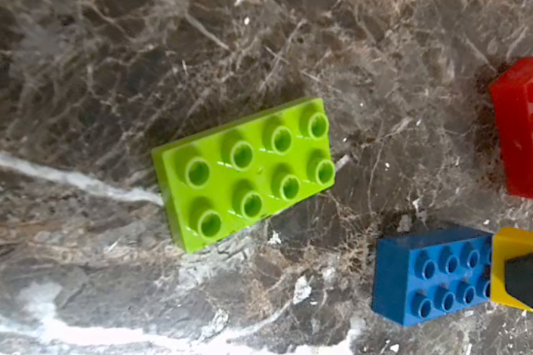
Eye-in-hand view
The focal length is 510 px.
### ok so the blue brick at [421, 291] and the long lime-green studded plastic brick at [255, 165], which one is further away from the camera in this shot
blue brick

